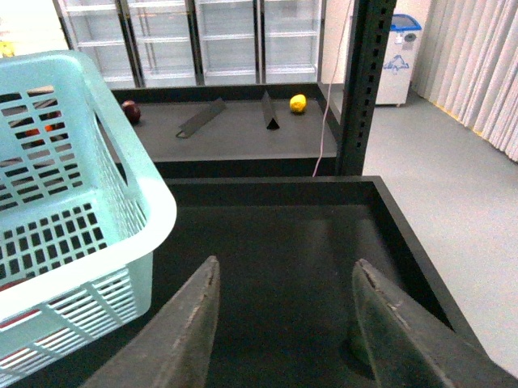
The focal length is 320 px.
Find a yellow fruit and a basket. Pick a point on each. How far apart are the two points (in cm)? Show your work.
Yellow fruit: pixel (299, 103), depth ≈ 126.6 cm
Basket: pixel (73, 201), depth ≈ 42.2 cm
Gap across the image ≈ 55.4 cm
Depth gap = 126.6 - 42.2 = 84.4 cm
Total distance = sqrt(gap across the image^2 + depth gap^2) = sqrt(55.4^2 + 84.4^2) = 101.0 cm
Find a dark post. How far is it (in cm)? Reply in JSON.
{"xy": [364, 80], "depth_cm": 66.8}
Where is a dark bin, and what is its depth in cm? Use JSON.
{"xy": [388, 201], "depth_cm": 71.0}
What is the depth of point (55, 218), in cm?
42.0
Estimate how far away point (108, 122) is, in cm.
26.6
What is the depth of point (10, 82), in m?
0.314
